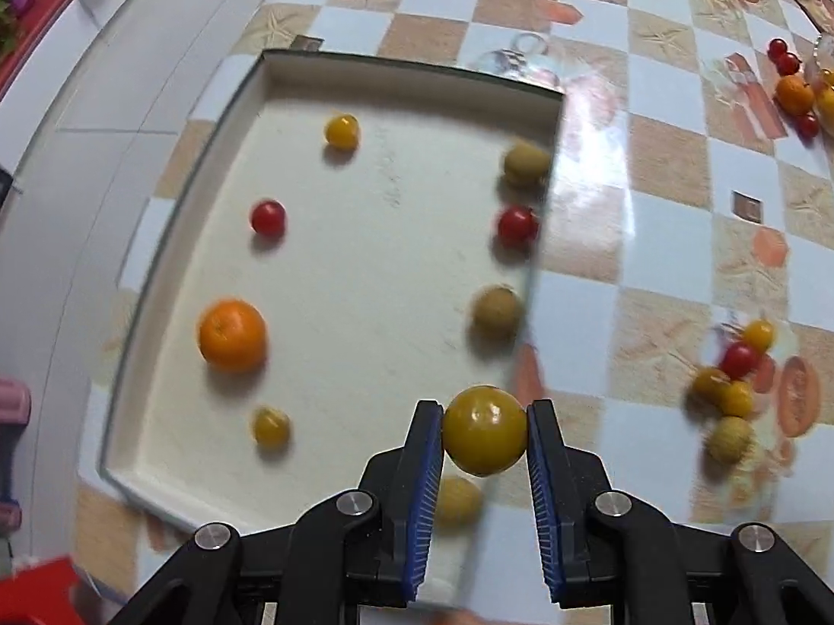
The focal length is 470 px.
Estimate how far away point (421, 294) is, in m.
0.26
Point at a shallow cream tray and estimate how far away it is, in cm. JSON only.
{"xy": [405, 67], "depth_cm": 27.0}
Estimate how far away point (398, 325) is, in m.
0.25
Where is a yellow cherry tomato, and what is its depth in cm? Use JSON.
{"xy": [485, 432], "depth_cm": 11.0}
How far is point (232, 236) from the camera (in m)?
0.26
